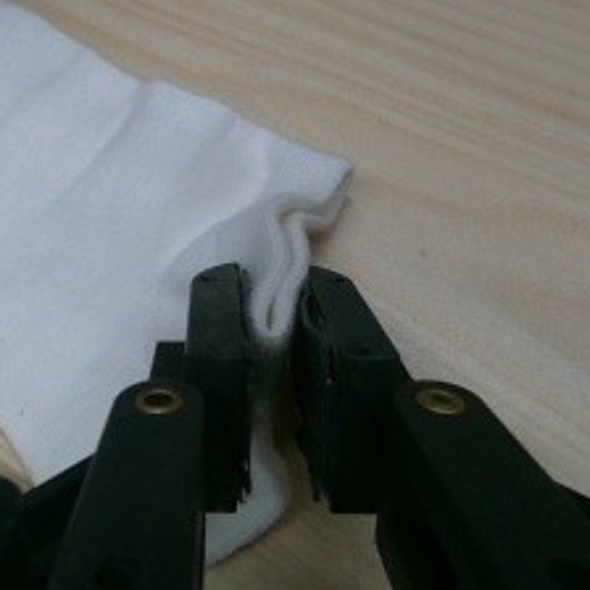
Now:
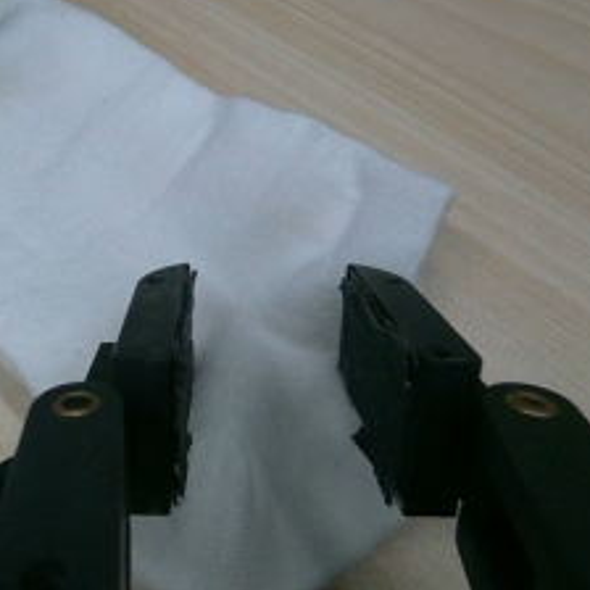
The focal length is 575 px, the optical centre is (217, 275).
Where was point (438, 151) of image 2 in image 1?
hidden
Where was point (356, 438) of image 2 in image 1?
on the gripper
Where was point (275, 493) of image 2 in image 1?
out of view
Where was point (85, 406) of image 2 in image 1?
on the gripper
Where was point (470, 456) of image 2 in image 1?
on the gripper
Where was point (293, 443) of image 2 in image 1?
out of view
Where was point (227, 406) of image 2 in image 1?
out of view
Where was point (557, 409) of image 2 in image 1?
on the gripper
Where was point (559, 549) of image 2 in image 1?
on the gripper
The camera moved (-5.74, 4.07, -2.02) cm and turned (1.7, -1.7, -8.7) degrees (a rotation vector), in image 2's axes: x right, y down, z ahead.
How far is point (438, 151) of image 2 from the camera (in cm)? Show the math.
Same point in image 1: hidden, so can't triangulate
Estimated depth ~ 14.1 cm
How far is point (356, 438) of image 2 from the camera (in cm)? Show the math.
Same point in image 1: it moves with the camera, so can't triangulate
Estimated depth ~ 8.7 cm
